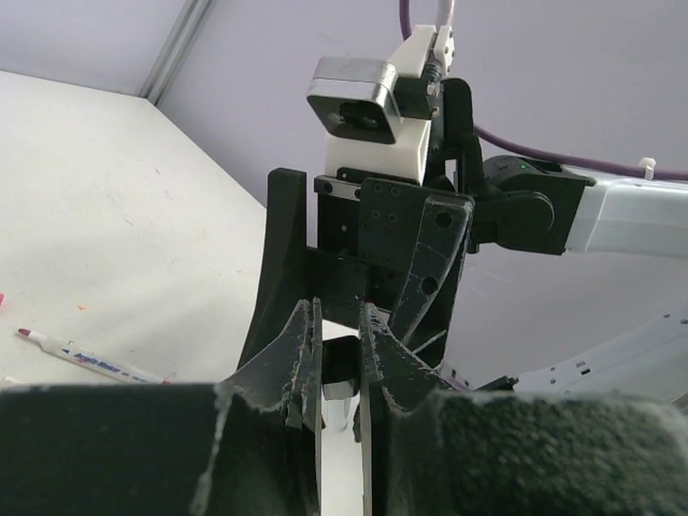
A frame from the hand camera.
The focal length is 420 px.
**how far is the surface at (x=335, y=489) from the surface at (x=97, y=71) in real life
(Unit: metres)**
0.717 m.

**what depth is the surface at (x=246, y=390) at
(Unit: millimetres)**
74 mm.

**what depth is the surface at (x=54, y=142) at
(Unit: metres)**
0.497 m.

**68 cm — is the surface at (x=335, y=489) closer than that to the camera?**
Yes.

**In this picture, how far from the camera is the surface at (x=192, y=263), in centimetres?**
49.2 cm.

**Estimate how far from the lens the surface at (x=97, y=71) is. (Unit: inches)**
26.8 in.

